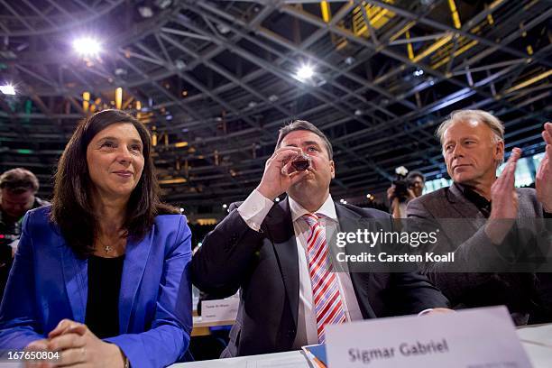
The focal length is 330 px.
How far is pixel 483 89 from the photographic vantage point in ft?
30.5

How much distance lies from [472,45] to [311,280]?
843 cm

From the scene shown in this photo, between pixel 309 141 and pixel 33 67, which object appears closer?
pixel 309 141

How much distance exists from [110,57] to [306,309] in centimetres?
1043

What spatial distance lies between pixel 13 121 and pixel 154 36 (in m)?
7.79

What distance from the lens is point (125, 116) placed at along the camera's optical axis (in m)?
1.39

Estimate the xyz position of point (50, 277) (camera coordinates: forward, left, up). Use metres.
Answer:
(1.09, 0.73, -0.30)

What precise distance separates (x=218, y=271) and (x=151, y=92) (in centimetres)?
1121

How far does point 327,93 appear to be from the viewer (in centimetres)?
1027

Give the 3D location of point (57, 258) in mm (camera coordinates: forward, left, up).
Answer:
(1123, 735, -250)

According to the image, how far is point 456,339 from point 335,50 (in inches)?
350

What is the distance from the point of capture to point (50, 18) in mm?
8383

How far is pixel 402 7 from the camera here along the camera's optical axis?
21.5ft

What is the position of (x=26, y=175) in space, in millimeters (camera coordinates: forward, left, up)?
(2754, 2056, 71)

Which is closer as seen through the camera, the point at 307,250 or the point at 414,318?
the point at 414,318

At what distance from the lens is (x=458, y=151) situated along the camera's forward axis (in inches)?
61.2

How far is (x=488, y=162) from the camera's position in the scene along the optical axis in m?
1.55

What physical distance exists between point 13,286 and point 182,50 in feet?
30.9

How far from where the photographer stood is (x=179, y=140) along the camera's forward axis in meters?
15.2

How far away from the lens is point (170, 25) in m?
8.38

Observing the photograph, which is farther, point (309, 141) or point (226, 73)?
point (226, 73)

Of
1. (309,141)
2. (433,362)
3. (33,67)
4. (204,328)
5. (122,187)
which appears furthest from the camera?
(33,67)

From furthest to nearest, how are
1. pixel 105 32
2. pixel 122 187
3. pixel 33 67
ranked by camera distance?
pixel 33 67, pixel 105 32, pixel 122 187
